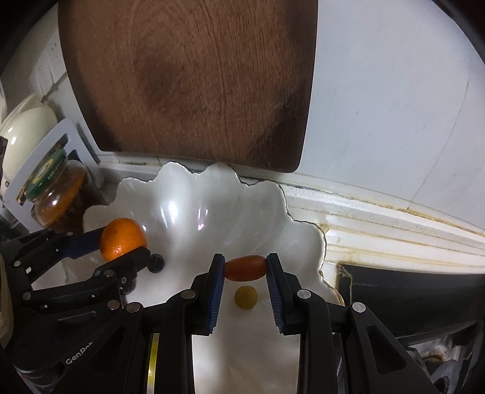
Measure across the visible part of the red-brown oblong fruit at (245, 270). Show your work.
True size ≈ 1.6 cm
Endpoints: (244, 256), (246, 281)
Size in pixels = √((246 - 244)² + (281 - 256)²) = 25 px
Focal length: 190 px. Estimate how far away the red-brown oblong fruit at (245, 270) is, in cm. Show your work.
Distance from the camera = focal length × true size / size in pixels = 190 × 1.6 / 25 = 12.2 cm
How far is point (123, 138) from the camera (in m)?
0.172
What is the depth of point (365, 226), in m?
0.201
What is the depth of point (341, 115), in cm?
12.6
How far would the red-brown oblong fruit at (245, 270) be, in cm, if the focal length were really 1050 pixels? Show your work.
Distance from the camera = focal length × true size / size in pixels = 1050 × 1.6 / 25 = 67.2 cm
